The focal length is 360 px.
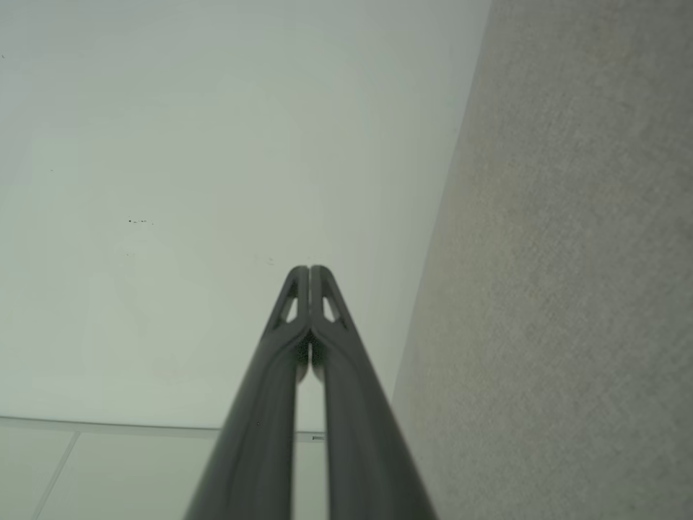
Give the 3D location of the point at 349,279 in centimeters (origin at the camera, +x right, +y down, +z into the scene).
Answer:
(0.4, 3.8, 72.7)

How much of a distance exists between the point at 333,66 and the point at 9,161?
1.922ft

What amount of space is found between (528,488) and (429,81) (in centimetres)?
48.8

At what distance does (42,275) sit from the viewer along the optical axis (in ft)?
2.290

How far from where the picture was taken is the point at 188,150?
1.820ft

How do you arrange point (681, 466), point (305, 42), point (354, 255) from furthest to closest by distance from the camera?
point (354, 255) → point (305, 42) → point (681, 466)

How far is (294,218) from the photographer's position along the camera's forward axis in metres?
0.639

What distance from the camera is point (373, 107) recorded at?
0.530m

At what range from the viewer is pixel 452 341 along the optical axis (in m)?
0.354

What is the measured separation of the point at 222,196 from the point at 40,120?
318 mm

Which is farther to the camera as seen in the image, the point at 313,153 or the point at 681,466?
the point at 313,153

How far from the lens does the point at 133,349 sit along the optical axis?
0.843 metres

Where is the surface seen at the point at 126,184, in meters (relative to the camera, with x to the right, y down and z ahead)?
(-0.390, -0.135, 0.584)

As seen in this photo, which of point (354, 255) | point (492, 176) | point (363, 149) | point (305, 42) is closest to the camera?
point (492, 176)

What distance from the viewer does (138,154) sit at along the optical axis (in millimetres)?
553

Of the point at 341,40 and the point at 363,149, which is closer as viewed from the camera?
the point at 341,40

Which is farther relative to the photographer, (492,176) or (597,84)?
(492,176)

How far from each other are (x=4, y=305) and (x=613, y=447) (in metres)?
1.103

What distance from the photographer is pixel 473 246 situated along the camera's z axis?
0.312m

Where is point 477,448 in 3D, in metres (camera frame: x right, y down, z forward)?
(0.107, 0.155, 0.301)

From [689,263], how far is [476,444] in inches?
8.81

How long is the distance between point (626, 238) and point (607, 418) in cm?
8.5

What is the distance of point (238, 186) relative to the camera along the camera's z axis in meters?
0.597
